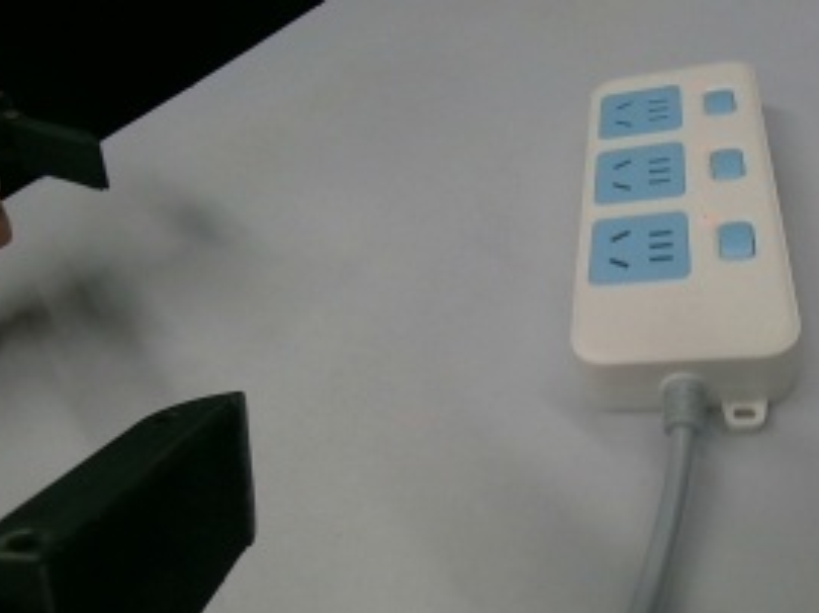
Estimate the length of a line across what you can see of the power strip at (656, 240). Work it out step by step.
Real span ≈ 7.0 cm
Edges: (581, 235), (787, 250)
Span in the image = √((787 - 581)² + (250 - 235)²) = 207 px
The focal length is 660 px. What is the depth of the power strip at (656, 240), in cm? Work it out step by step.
Distance = focal length × real span / span in the image = 660 × 7.0 / 207 = 22.3 cm
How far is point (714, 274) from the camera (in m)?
0.217
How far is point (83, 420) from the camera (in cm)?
30.4
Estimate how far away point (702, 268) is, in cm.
22.0
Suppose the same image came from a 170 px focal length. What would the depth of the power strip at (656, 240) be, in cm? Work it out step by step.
Distance = focal length × real span / span in the image = 170 × 7.0 / 207 = 5.7 cm
